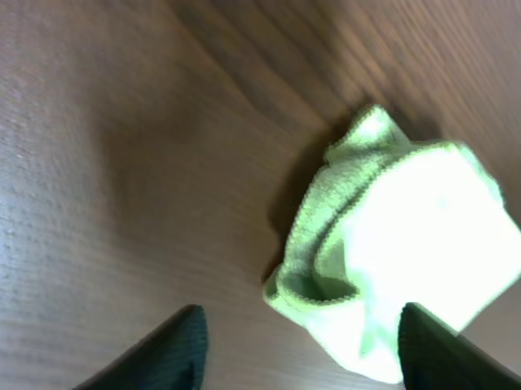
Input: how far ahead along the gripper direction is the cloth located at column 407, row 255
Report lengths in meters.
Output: roughly 0.085 m
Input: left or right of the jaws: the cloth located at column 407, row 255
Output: right
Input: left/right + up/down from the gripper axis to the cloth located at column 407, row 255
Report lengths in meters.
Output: right by 0.061 m; down by 0.040 m
